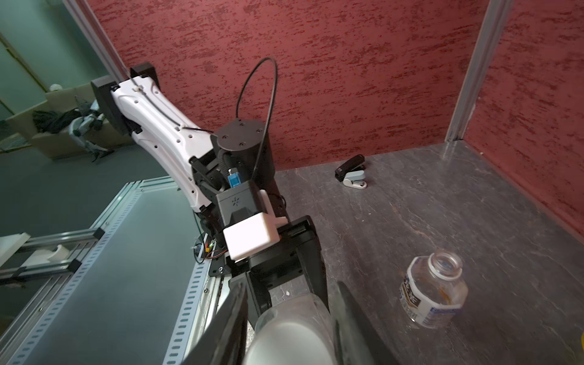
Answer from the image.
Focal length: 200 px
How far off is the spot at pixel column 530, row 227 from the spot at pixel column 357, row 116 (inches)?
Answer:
19.0 inches
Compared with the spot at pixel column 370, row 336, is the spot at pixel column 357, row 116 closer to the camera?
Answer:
no
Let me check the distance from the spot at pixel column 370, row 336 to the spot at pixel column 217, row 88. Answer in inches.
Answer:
27.0 inches
